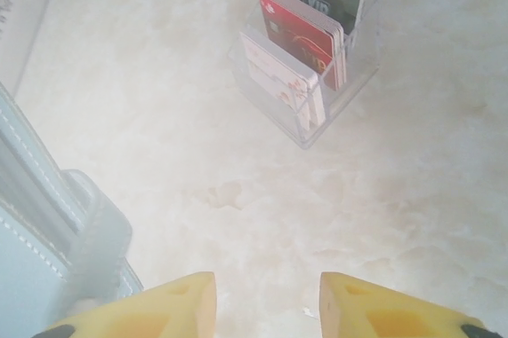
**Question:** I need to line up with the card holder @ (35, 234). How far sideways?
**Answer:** That's 6.5 cm to the left.

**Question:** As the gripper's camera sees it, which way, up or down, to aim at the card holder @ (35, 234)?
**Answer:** It's up.

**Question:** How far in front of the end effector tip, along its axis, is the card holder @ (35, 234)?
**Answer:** About 1.0 cm, forward only.

